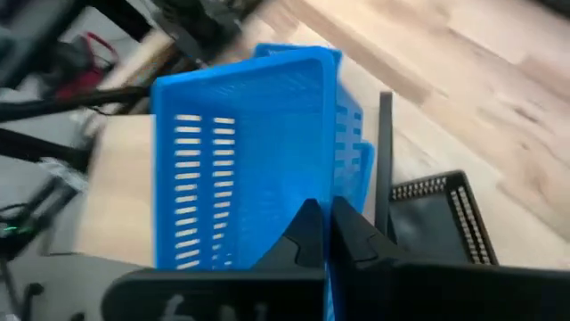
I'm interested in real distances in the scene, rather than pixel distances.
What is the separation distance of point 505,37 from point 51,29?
3.262ft

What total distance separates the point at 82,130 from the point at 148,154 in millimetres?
364

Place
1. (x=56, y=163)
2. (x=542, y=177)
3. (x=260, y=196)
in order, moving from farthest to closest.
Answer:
(x=56, y=163)
(x=542, y=177)
(x=260, y=196)

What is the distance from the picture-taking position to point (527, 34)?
0.422 metres

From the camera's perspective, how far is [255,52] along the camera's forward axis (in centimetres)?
49.2

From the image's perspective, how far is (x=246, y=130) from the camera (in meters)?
0.209

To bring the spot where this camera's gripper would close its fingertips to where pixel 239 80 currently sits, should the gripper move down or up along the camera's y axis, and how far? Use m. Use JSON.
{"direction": "up", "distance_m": 0.058}

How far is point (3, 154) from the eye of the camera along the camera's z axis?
460 mm

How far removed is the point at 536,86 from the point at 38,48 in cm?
106.3

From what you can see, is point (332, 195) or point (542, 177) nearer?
point (332, 195)

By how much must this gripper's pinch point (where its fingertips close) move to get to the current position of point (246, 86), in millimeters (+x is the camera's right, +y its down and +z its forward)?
(-32, -58, 41)

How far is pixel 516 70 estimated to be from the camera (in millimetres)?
414

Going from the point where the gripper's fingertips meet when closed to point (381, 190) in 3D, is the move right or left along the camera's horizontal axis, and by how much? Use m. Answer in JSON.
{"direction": "right", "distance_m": 0.073}

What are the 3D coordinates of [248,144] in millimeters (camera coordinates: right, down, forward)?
(-28, -13, 208)

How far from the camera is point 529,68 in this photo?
41.0 cm

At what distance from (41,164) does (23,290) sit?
1.975 m

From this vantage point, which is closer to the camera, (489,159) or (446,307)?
(446,307)

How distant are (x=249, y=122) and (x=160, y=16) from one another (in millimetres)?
442

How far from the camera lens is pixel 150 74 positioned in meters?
0.604

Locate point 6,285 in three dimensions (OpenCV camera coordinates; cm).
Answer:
(-185.1, 81.1, 189.4)

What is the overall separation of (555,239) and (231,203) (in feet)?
1.317

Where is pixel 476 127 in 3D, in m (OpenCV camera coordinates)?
(0.271, -0.050, 0.412)

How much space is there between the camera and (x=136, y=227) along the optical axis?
1.207 ft

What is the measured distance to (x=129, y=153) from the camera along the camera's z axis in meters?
0.402

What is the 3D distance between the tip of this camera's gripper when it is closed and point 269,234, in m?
0.098

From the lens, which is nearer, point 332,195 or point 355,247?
point 355,247

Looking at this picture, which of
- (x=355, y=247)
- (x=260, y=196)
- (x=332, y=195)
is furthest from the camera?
(x=260, y=196)
